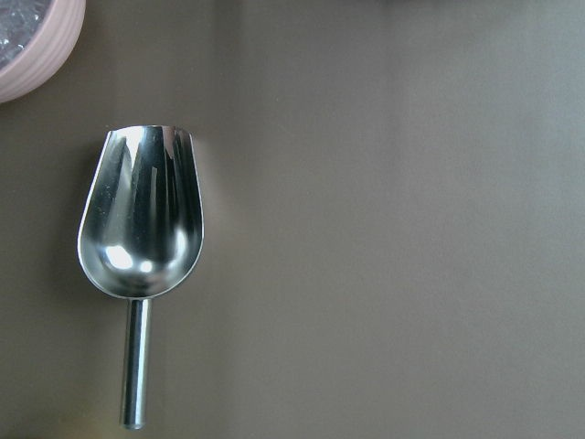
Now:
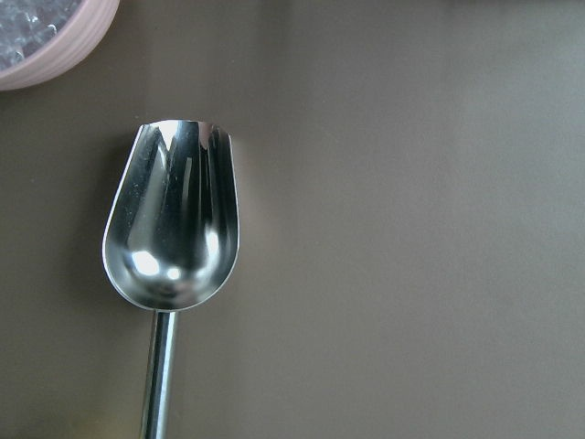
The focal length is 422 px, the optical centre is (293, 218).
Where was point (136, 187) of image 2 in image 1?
[108, 188]
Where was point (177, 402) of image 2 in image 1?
[159, 392]
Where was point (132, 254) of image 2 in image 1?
[106, 250]
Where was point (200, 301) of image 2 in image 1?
[170, 287]
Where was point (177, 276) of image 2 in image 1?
[150, 269]
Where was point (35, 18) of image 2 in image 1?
[6, 41]
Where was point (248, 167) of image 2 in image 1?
[212, 165]
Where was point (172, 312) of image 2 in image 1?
[145, 299]
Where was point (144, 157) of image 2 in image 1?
[114, 161]
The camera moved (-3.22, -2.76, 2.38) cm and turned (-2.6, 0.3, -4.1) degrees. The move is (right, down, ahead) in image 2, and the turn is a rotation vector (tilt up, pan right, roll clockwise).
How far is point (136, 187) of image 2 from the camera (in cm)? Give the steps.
Match in image 1: (108, 188)
Lens distortion: small
Corrected for the turn = (108, 188) rotated by (2.6, -0.3, 4.1) degrees = (108, 155)
Parallax in y = 155 - 187 = -32 px
Pixels from centre = 155 - 218 = -63 px
Depth = (focal length · move down - pixels from centre · move ahead) / parallax = (422 · (-2.76) - (-63) · 2.38) / (-32) = (-1164.72 - (-149.94)) / (-32) = -1014.78 / (-32) = 31.7 cm
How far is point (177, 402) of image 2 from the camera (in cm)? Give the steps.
Match in image 1: (159, 392)
Lens distortion: small
Corrected for the turn = (159, 392) rotated by (2.6, -0.3, 4.1) degrees = (148, 360)
Parallax in y = 360 - 402 = -42 px
Pixels from centre = 360 - 218 = 142 px
Depth = (focal length · move down - pixels from centre · move ahead) / parallax = (422 · (-2.76) - 142 · 2.38) / (-42) = (-1164.72 - 337.96) / (-42) = -1502.68 / (-42) = 35.8 cm
